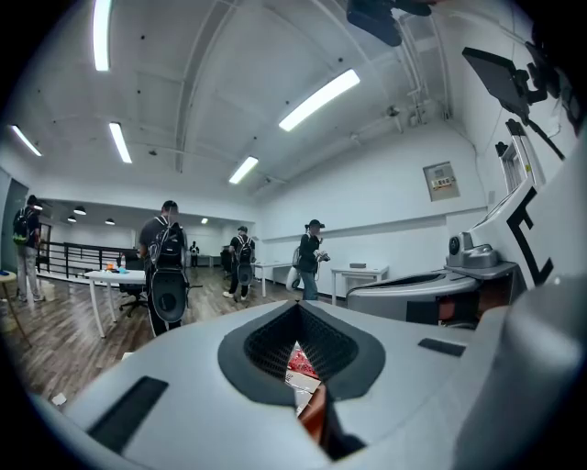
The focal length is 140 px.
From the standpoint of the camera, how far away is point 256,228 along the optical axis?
4.782 metres

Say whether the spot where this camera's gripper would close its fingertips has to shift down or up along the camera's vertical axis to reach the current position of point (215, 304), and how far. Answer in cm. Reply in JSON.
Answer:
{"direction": "down", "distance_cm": 133.8}

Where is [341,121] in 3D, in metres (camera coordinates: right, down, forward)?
(0.818, -1.989, 2.019)

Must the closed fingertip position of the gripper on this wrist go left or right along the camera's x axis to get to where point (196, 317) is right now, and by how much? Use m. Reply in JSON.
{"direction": "left", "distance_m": 1.543}

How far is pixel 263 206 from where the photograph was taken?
4683 mm

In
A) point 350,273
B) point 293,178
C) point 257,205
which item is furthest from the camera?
point 257,205

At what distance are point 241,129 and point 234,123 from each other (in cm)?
20.2

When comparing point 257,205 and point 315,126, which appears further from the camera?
point 257,205

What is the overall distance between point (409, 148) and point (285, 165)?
8.855 ft

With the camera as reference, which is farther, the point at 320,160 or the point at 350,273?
the point at 320,160

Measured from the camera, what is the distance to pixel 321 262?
9.891ft

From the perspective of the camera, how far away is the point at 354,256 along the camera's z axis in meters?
2.488

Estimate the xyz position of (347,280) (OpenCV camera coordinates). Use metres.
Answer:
(1.001, 0.929, 2.536)

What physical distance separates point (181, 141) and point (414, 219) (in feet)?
15.175

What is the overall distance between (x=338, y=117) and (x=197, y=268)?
7140mm

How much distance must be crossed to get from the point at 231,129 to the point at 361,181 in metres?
2.715

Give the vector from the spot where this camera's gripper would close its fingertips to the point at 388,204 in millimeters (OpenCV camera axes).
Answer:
(1530, -529, 1923)

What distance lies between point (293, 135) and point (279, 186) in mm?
1802

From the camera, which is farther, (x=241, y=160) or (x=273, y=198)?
(x=273, y=198)

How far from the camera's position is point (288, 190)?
380.1 centimetres

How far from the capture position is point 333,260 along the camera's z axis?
2807 millimetres

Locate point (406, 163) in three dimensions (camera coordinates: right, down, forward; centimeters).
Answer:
(181.3, -113.0, 177.0)

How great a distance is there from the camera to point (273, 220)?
4244mm

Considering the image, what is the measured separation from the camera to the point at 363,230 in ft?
7.799

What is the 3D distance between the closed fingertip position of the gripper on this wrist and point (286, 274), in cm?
386.9

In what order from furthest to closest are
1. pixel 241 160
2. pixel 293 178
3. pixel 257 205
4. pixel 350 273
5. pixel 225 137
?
pixel 257 205 → pixel 293 178 → pixel 241 160 → pixel 225 137 → pixel 350 273

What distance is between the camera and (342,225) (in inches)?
104.25
